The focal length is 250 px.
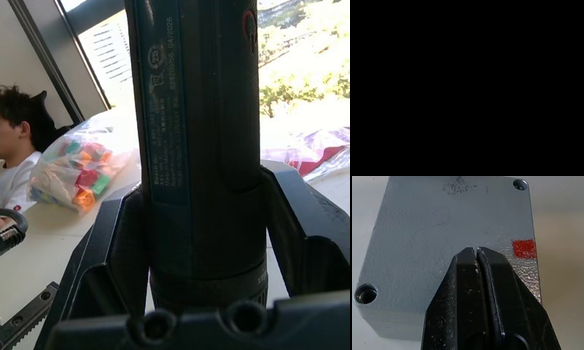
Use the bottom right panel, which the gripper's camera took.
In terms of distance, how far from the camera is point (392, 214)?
4.33 inches

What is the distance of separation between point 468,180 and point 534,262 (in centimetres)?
5.3

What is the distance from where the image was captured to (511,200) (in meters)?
0.12

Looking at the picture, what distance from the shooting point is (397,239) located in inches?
4.14

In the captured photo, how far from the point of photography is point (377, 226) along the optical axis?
10.6cm

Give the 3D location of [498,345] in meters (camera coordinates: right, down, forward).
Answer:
(0.007, 0.020, 0.063)

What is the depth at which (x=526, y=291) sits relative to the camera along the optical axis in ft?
0.24

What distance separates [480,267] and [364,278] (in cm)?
4.4

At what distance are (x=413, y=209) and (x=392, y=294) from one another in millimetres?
41

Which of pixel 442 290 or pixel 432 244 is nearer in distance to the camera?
pixel 442 290

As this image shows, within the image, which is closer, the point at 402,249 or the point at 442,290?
the point at 442,290

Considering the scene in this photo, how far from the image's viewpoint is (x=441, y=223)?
0.11 meters

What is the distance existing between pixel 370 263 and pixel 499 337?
6.1 centimetres

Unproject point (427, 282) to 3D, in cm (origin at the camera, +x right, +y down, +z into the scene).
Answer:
(-1.6, 0.7, 9.7)

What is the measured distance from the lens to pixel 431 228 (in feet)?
0.36

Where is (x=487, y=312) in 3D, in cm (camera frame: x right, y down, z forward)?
(0.5, 1.3, 6.9)

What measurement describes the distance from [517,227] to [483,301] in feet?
0.20

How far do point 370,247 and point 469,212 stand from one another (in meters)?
0.05

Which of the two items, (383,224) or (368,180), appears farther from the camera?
(368,180)

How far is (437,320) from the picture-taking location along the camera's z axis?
0.07 metres

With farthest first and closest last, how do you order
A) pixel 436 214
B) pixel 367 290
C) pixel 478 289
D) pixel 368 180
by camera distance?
pixel 368 180
pixel 436 214
pixel 367 290
pixel 478 289

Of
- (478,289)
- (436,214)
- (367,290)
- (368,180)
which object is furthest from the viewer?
(368,180)

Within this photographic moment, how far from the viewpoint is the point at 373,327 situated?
11.4cm
